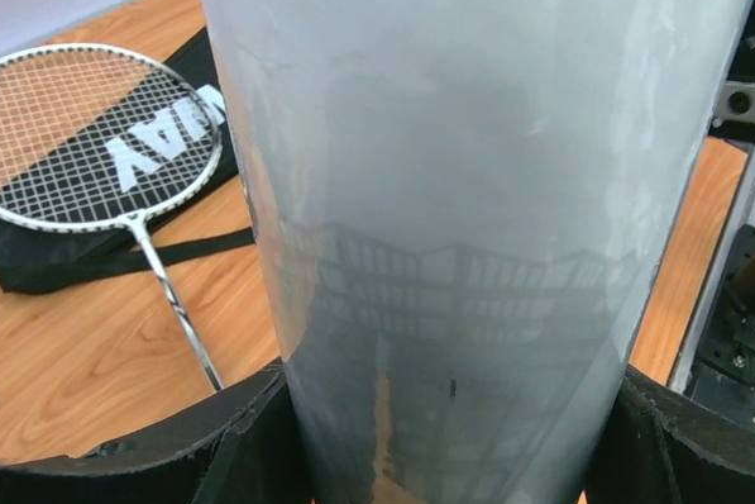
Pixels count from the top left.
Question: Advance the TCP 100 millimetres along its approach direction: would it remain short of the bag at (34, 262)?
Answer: Yes.

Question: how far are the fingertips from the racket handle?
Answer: The gap is 386 millimetres.

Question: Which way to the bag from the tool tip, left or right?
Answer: Easy: left.

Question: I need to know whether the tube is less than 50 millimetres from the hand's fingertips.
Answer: No.

